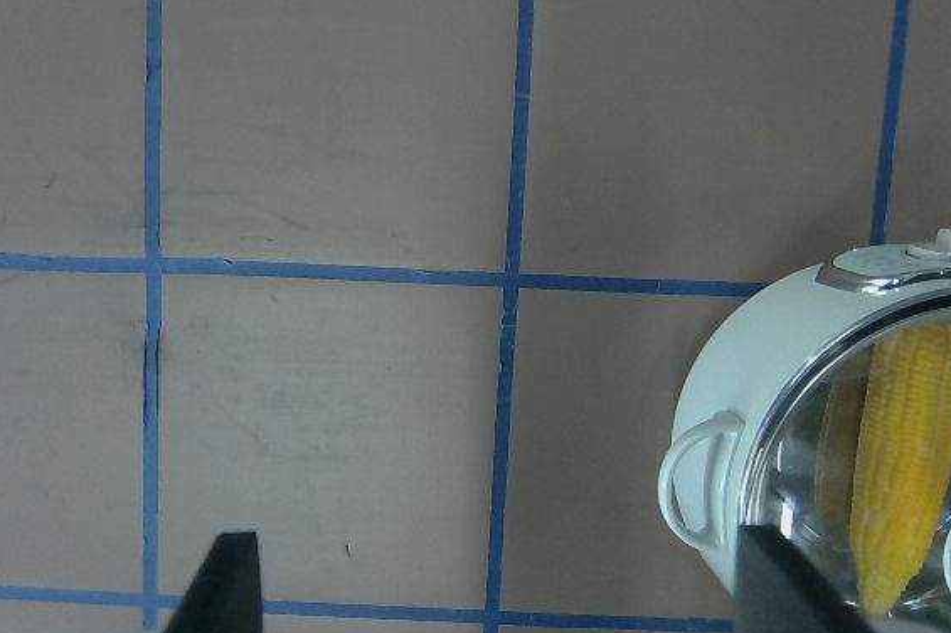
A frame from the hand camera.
remaining TCP advance to the corn at pixel 914,406: 27.0 cm
forward reach from fingertips to the lid at pixel 857,458: 29.9 cm
the corn at pixel 914,406 left or right of hand: right
